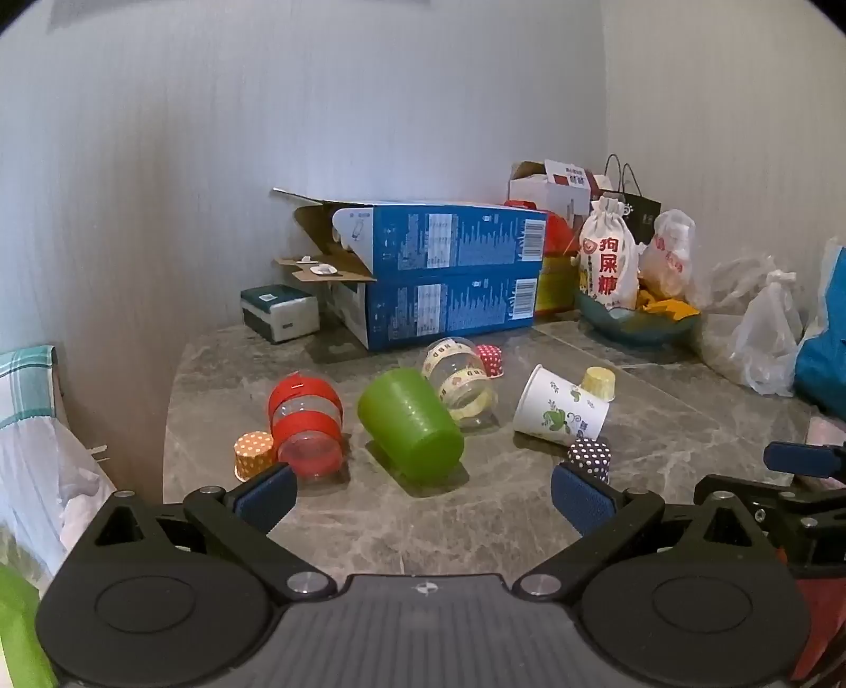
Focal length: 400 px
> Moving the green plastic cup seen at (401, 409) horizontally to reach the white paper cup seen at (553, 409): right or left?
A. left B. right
B
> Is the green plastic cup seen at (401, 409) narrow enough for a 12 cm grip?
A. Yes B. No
A
